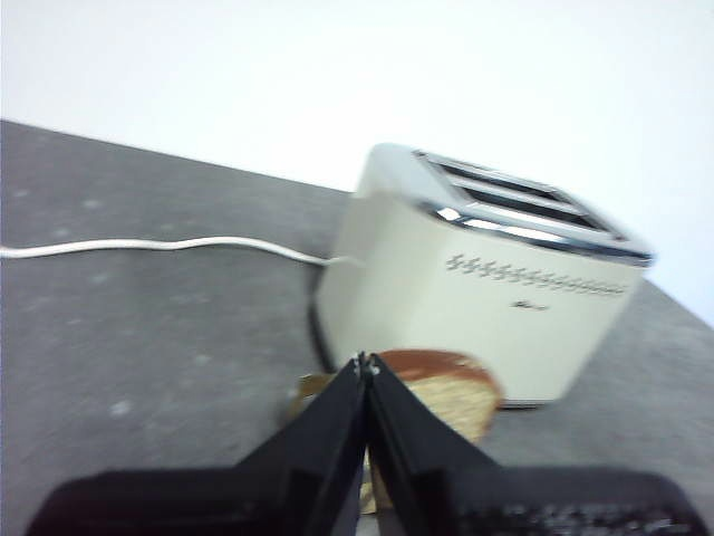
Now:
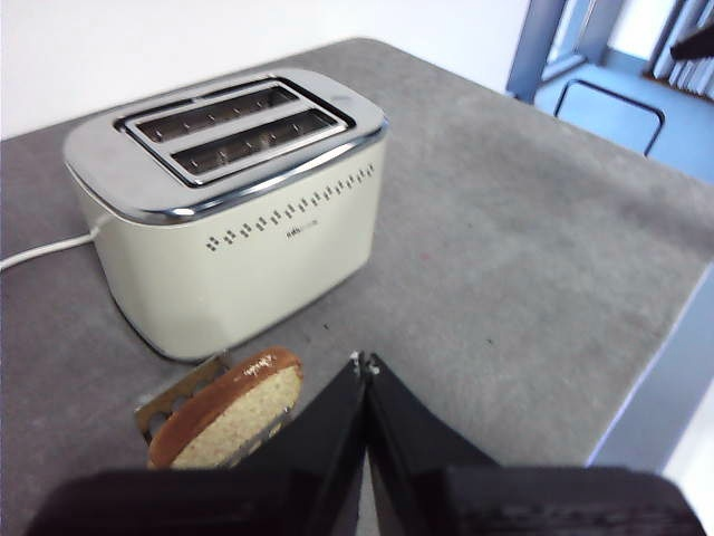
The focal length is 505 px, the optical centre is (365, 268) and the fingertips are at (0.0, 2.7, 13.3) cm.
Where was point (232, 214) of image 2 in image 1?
[486, 244]
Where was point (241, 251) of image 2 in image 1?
[469, 289]
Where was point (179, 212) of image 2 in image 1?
[444, 214]
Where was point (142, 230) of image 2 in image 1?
[405, 213]
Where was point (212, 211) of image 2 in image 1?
[471, 230]
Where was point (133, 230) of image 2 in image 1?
[399, 213]
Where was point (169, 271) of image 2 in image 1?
[400, 269]
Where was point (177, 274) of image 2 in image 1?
[406, 275]
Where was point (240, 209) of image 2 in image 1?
[495, 243]
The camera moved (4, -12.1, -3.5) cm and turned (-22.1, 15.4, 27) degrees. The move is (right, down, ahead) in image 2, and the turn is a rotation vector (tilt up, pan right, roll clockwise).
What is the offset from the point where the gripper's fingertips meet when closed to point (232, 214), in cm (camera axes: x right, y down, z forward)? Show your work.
Same point in image 1: (486, 244)
Lens distortion: small
Without the rotation = (486, 244) rotated by (22.1, -15.4, -27) degrees = (282, 17)
Parallax in y = 17 − 214 = -197 px
Pixels from centre = 17 − 268 = -251 px
Depth = (focal length × move down − pixels from centre × move ahead) / parallax = (505 × (-12.1) − (-251) × (-3.5)) / (-197) = (-6110.5 − 878.5) / (-197) = -6989 / (-197) = 35.5 cm
Right of the camera = (x − centre x) × depth / focal length = (232 − 365) × 35.5 / 505 = -9.3 cm
Down from the camera = (y − centre y) × depth / focal length = (214 − 268) × 35.5 / 505 = -3.8 cm
From the fingertips = (right, down, depth) − fingertips = (-9.3, -3.8, 35.5) − (0.0, 2.7, 13.3) = (-9.3, -6.5, 22.2) cm
Between the fingers? no
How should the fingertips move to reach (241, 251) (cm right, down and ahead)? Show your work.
Same point in image 1: (469, 289)
Lens distortion: small
Without the rotation = (469, 289) rotated by (22.1, -15.4, -27) degrees = (288, 74)
Parallax in y = 74 − 251 = -177 px
Pixels from centre = 74 − 268 = -194 px
Depth = (focal length × move down − pixels from centre × move ahead) / parallax = (505 × (-12.1) − (-194) × (-3.5)) / (-177) = (-6110.5 − 679) / (-177) = -6789.5 / (-177) = 38.4 cm
Right of the camera = (x − centre x) × depth / focal length = (241 − 365) × 38.4 / 505 = -9.4 cm
Down from the camera = (y − centre y) × depth / focal length = (251 − 268) × 38.4 / 505 = -1.3 cm
From the fingertips = (right, down, depth) − fingertips = (-9.4, -1.3, 38.4) − (0.0, 2.7, 13.3) = (-9.4, -4.0, 25.1) cm
Between the fingers? no
